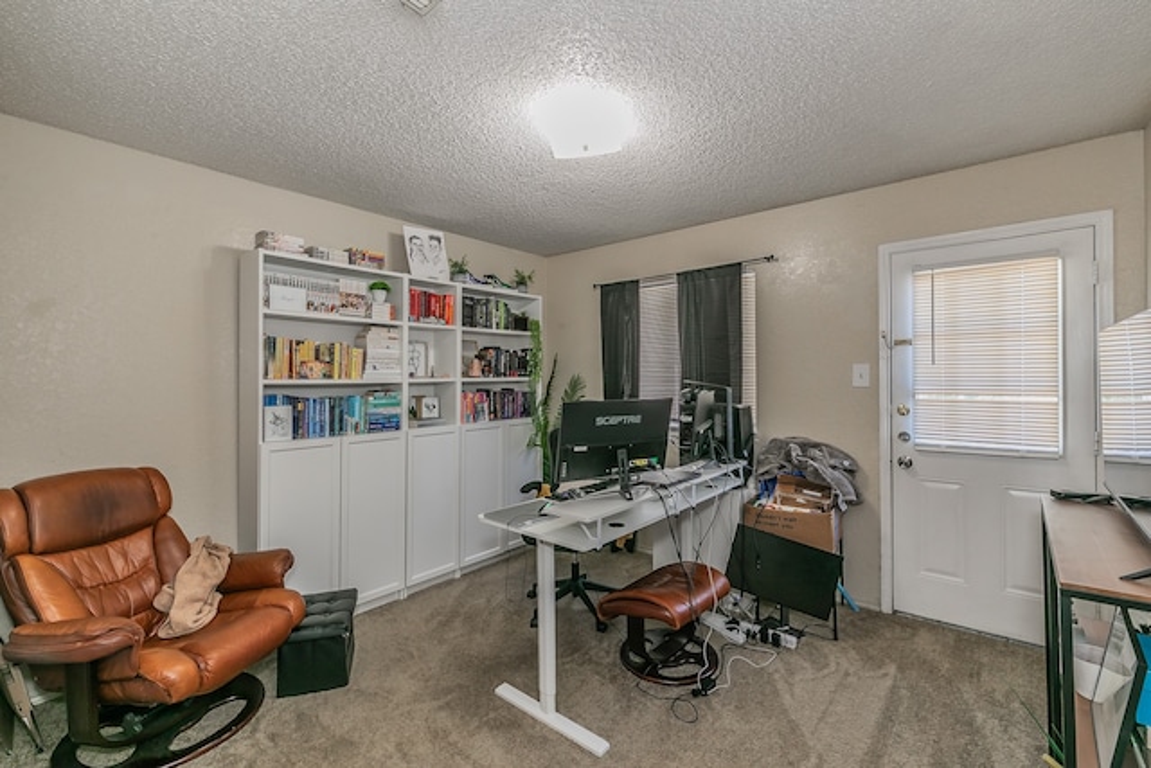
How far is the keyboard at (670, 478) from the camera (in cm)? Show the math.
Edges: (639, 481), (700, 474)
Actual span: about 32.9 cm
Span in the image = sqrt((700 - 639)^2 + (481 - 474)^2) = 61 px
Focal length: about 510 px
Depth = focal length * actual span / span in the image = 510 * 32.9 / 61 = 275.1 cm
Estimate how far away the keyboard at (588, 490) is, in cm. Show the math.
Edges: (550, 498), (618, 478)
Actual span: about 35.0 cm
Span in the image = sqrt((618 - 550)^2 + (498 - 478)^2) = 71 px
Depth = focal length * actual span / span in the image = 510 * 35.0 / 71 = 251.4 cm
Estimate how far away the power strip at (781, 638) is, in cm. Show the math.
Edges: (759, 635), (798, 642)
Actual span: about 20.6 cm
Span in the image = sqrt((798 - 759)^2 + (642 - 635)^2) = 40 px
Depth = focal length * actual span / span in the image = 510 * 20.6 / 40 = 262.6 cm
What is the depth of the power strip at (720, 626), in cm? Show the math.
Edges: (704, 612), (745, 642)
Actual span: about 27.7 cm
Span in the image = sqrt((745 - 704)^2 + (642 - 612)^2) = 51 px
Depth = focal length * actual span / span in the image = 510 * 27.7 / 51 = 277.0 cm
